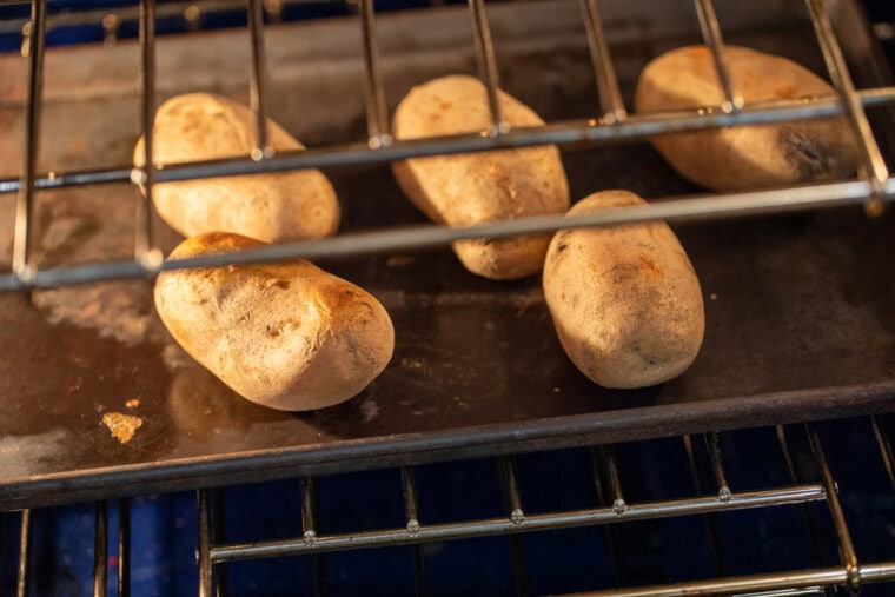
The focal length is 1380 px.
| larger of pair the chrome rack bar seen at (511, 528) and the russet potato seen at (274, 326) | The chrome rack bar. |
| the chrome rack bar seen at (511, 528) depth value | 60 cm. |
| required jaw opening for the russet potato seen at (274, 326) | 6 cm. |
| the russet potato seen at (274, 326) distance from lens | 58 cm. |
